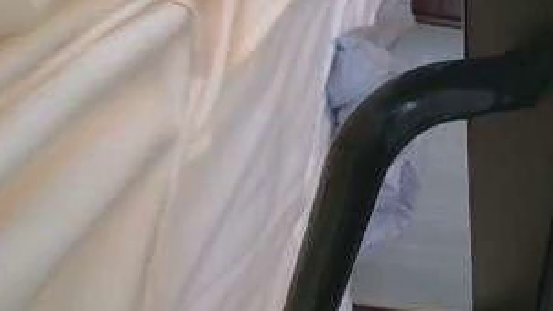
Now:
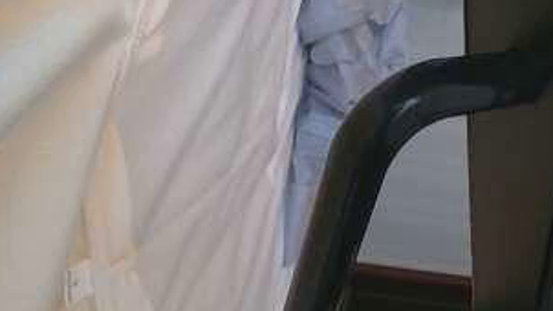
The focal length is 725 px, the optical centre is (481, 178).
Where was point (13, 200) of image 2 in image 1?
[73, 309]
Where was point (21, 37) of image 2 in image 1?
[86, 158]
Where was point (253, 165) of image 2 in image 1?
[282, 229]
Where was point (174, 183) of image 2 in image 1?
[209, 257]
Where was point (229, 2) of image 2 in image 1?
[265, 82]
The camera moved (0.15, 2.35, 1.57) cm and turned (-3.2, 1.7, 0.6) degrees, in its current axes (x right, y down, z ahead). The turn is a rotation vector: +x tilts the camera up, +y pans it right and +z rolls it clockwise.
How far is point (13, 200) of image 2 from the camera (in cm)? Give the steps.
In image 1: (73, 309)
Lens distortion: too large to triangulate
Depth by eye ~ 20.7 cm
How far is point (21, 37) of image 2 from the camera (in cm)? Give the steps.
In image 1: (86, 158)
Lens distortion: too large to triangulate
Depth by eye ~ 20.9 cm
